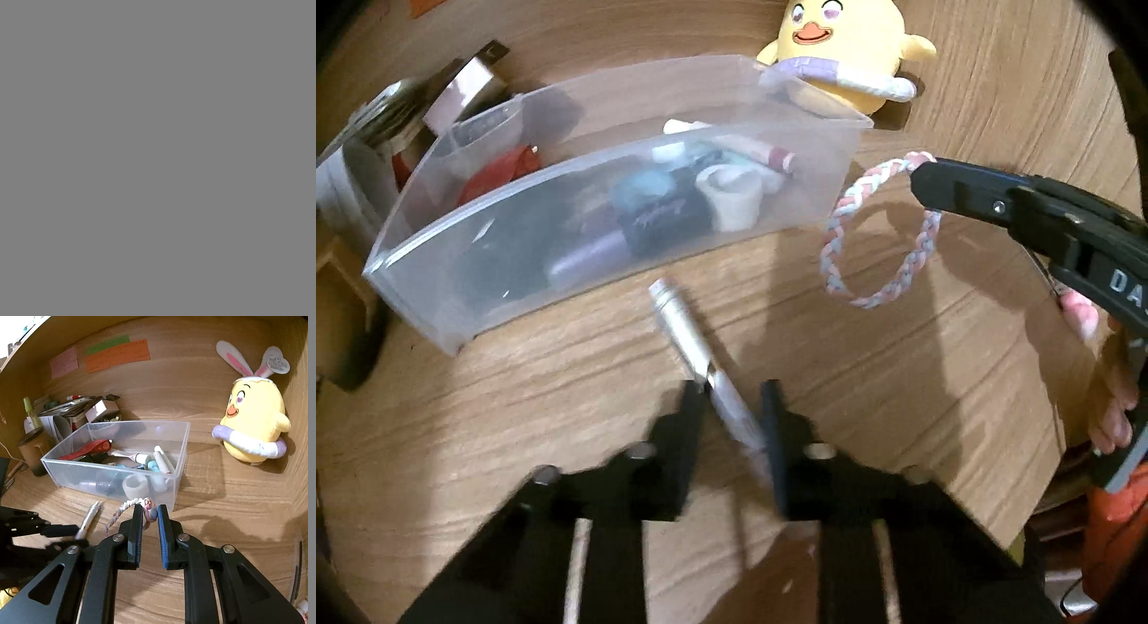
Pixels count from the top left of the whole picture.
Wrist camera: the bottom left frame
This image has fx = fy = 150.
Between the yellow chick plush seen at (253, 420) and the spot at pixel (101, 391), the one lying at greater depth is the spot at pixel (101, 391).
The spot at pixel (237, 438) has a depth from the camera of 8.1 inches.
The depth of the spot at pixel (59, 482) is 10.5 inches.
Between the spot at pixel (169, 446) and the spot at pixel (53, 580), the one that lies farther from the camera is the spot at pixel (169, 446).
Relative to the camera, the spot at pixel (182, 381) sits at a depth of 12.6 inches.
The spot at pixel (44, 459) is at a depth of 8.8 inches.
